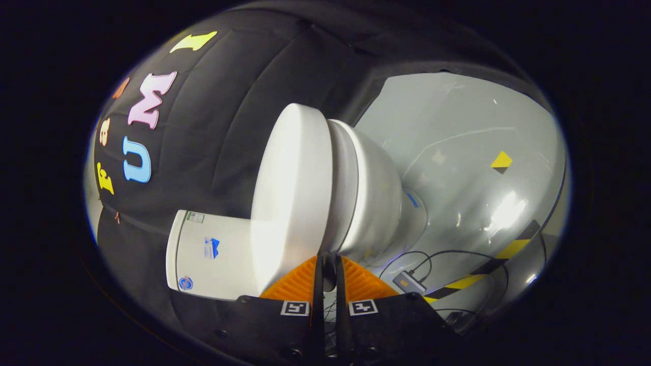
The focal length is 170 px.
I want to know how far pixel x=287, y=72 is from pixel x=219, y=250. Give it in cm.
roughly 85 cm
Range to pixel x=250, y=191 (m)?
roughly 0.93 m
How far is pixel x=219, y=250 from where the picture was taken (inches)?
roughly 15 in
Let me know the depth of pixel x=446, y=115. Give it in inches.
roughly 17 in
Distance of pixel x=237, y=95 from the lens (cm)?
roughly 55 cm
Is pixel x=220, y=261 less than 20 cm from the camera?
no
